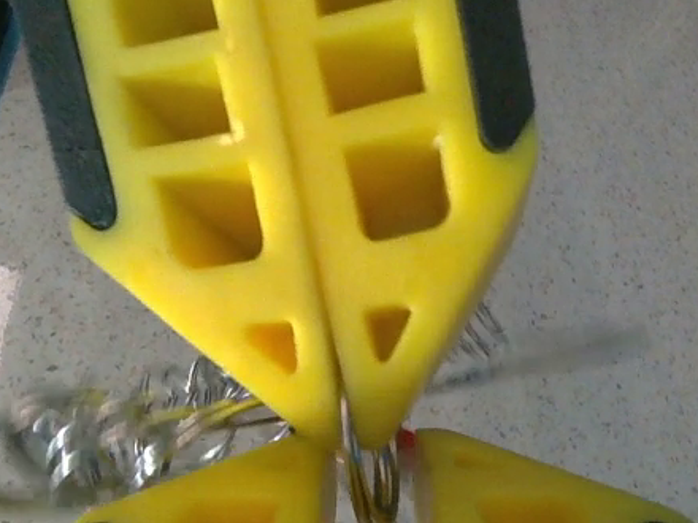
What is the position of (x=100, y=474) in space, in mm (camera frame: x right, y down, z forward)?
(-114, 97, 291)

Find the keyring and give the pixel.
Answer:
(46, 436)

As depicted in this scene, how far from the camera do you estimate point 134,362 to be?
1.110ft

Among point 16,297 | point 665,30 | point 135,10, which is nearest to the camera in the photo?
point 135,10

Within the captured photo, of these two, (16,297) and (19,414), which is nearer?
(19,414)

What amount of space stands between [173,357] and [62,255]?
0.288ft

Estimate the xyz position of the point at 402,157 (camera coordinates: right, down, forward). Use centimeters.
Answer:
(0.6, -1.1, 6.7)

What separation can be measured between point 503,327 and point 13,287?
0.287 meters

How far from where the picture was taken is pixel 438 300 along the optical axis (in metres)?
0.065

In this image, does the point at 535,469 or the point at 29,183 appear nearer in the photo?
the point at 535,469

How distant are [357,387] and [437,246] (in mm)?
17

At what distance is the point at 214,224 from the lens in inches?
2.96

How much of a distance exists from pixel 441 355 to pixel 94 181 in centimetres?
4.2

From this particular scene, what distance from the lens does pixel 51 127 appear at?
6.6 centimetres

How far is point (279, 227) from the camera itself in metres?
0.065

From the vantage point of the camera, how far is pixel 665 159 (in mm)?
494

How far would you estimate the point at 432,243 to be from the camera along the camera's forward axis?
0.211 ft

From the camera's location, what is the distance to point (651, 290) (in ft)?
1.416
